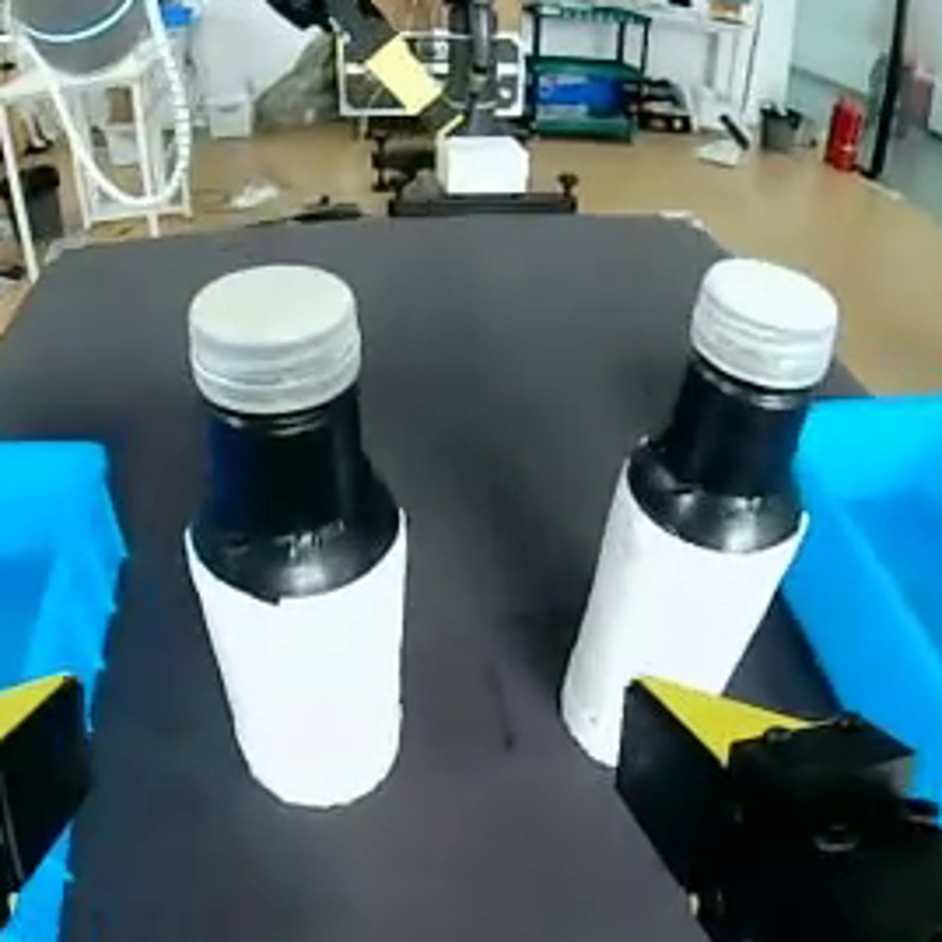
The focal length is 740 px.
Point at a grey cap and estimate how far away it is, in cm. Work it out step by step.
Pixel: (274, 348)
Edges: (190, 341), (358, 341)
Span in the image = 358 - 190 = 168 px
True span ≈ 3.8 cm
Distance = focal length · true span / span in the image = 740 · 3.8 / 168 = 16.7 cm
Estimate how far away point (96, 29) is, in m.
0.468
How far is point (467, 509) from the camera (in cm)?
39.9
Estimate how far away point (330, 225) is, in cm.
71.0
